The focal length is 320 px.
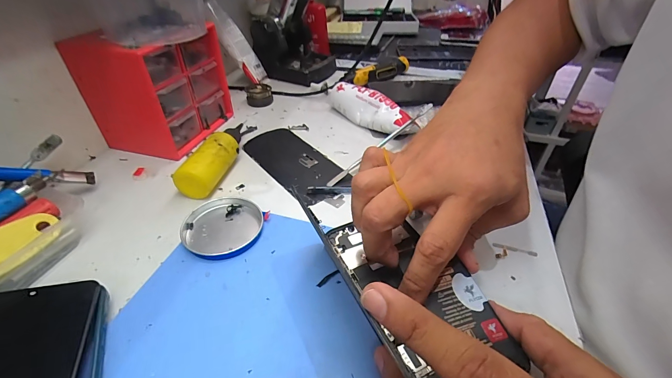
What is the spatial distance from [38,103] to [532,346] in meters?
0.468

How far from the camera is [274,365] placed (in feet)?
0.620

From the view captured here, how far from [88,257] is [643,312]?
432 mm

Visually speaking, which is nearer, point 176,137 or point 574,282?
point 574,282

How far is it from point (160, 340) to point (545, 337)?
0.227 metres

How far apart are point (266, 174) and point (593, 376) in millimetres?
296

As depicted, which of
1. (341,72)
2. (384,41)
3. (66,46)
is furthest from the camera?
(384,41)

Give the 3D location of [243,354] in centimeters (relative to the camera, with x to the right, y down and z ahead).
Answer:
(-5.6, 10.1, 19.3)

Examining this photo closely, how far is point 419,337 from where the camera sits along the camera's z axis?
0.400 ft

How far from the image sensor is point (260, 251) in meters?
0.255

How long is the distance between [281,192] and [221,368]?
171 millimetres

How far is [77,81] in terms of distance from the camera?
0.335 metres

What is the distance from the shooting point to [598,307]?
26.1 cm

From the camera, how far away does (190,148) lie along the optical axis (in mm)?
381

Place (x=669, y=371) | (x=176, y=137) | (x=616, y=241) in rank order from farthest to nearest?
(x=176, y=137), (x=616, y=241), (x=669, y=371)

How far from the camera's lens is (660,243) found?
0.239 metres

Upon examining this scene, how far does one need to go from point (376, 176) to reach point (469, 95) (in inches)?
4.16

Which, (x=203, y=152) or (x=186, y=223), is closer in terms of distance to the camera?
(x=186, y=223)

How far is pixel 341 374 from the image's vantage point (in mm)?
186

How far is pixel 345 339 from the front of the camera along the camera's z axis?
0.200 m

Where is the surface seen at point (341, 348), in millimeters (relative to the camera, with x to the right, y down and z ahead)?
(3, 99, 196)

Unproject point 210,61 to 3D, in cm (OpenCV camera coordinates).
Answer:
(-15.9, -16.2, 40.1)

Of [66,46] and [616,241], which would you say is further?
[66,46]
